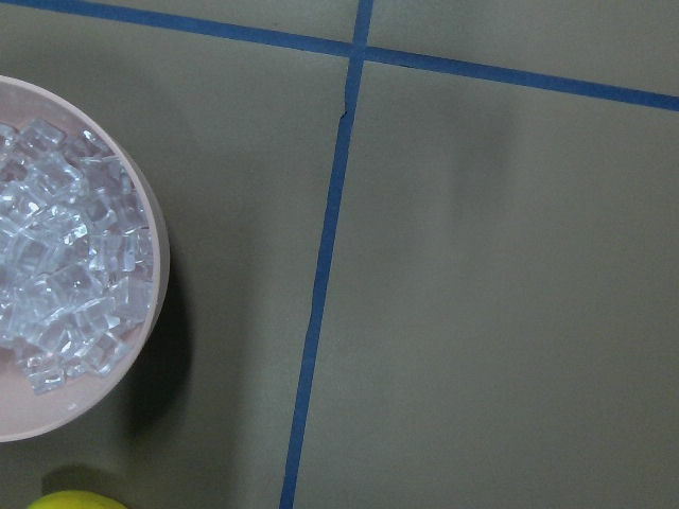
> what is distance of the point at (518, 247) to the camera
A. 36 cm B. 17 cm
A
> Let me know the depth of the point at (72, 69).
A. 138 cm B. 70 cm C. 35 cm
C
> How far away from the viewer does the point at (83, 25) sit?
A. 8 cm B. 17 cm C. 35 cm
C
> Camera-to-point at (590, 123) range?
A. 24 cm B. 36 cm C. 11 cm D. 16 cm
B
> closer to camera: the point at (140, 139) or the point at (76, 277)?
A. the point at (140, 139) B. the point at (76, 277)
B
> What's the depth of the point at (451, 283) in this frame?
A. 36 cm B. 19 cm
A
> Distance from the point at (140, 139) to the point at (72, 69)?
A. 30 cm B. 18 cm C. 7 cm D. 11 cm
C
